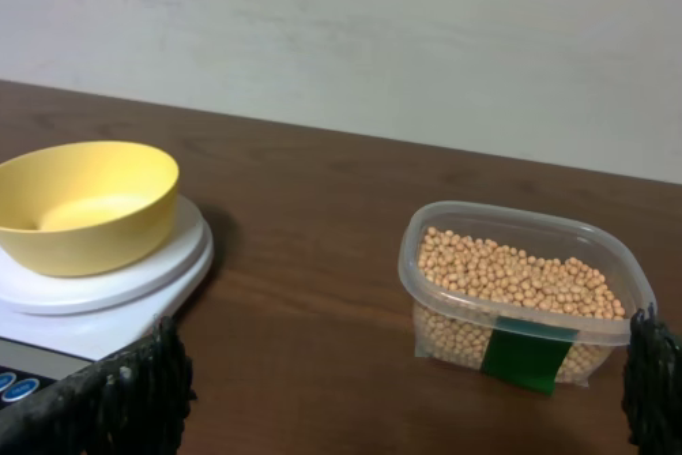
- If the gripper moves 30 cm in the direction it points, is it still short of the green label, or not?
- No.
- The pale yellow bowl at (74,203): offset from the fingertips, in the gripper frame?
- 23.6 cm left, then 5.8 cm down, then 21.5 cm forward.
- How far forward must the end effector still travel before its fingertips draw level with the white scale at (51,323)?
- Approximately 13.3 cm.
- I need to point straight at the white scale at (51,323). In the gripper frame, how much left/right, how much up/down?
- 20.7 cm left, then 9.9 cm down.
